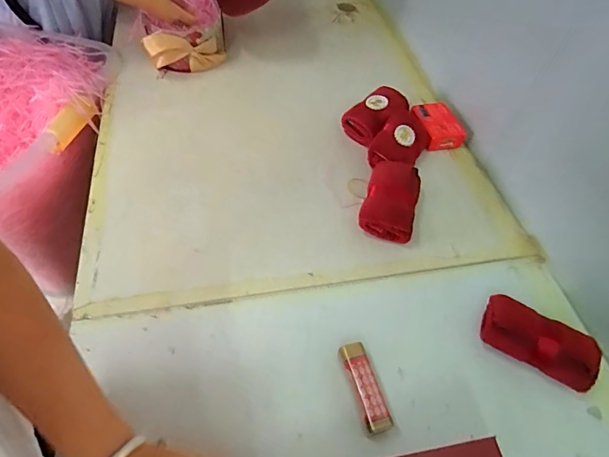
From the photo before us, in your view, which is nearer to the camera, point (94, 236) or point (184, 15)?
point (94, 236)

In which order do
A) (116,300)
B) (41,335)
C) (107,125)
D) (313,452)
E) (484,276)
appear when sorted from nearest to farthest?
(41,335), (313,452), (116,300), (484,276), (107,125)

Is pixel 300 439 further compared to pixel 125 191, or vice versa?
pixel 125 191

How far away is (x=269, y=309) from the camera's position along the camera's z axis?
55.8cm

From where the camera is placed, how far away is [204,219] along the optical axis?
2.101ft

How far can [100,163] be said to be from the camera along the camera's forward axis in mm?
704

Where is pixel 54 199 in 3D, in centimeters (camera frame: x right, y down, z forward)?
(-46.2, -5.3, 74.5)

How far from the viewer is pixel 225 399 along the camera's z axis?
0.479 meters

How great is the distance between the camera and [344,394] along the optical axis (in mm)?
495

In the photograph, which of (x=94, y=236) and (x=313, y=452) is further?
(x=94, y=236)

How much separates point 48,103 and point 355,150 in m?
0.592

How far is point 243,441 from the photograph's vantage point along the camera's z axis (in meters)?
0.458

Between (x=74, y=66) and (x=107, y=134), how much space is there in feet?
0.706

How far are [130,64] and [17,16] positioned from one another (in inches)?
10.25

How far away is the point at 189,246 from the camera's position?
60.8cm

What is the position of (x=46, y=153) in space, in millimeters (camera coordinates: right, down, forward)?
(-474, -138, 740)

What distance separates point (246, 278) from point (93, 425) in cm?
30.3

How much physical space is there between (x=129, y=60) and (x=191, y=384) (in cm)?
79.0

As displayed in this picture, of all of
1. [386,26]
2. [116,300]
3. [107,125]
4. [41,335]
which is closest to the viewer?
[41,335]

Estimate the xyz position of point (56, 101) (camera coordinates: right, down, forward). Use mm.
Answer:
(-458, -235, 743)

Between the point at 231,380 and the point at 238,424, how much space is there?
0.050 meters

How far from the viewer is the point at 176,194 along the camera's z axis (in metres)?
0.665

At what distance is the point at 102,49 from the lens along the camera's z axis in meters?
0.898
